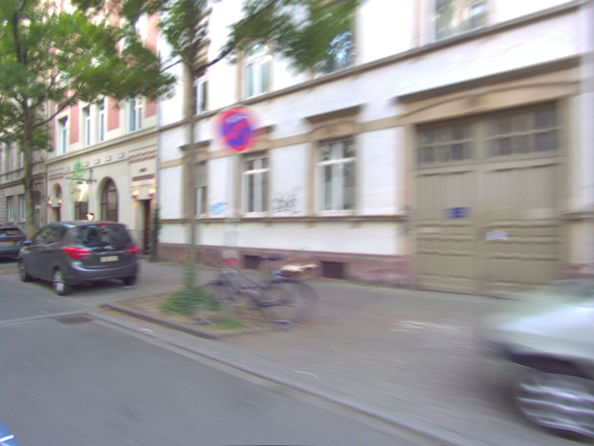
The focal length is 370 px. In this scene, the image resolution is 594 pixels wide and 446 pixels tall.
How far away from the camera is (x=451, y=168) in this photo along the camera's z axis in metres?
7.66

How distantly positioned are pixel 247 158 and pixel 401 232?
5165mm

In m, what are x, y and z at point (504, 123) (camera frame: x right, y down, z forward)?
(4.42, -2.06, 8.27)

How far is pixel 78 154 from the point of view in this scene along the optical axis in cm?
1769

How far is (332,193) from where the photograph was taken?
954 cm

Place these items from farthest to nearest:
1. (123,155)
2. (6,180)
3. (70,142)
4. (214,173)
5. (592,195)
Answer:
(6,180) → (70,142) → (123,155) → (214,173) → (592,195)

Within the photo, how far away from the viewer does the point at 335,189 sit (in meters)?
9.26

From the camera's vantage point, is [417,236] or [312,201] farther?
[312,201]

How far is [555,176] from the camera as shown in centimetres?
669

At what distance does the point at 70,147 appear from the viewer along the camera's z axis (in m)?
18.5

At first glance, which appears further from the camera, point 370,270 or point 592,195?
point 370,270

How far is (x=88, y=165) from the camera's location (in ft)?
56.6

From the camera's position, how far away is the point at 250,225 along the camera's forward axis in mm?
10654

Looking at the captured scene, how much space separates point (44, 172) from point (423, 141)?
21.4 m

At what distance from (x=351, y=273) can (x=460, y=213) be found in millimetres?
2625

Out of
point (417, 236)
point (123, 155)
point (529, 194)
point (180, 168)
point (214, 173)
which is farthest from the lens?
point (123, 155)

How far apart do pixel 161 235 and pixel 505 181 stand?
1088cm

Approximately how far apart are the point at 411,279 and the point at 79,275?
694 cm

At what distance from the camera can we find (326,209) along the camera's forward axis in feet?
31.5

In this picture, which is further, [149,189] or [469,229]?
[149,189]

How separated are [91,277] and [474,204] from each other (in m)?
7.90

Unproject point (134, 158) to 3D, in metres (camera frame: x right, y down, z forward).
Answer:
(-6.65, -2.57, 14.69)

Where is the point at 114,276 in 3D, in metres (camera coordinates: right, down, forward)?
(-4.04, 1.15, 7.92)
